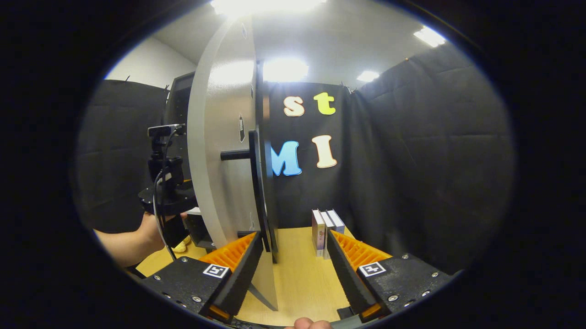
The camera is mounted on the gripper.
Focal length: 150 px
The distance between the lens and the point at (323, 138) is 1091 mm.
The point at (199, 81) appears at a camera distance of 73 mm.
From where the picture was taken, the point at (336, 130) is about 1123 mm away.
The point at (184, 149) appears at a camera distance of 427 mm.
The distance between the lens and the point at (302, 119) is 1105 mm.
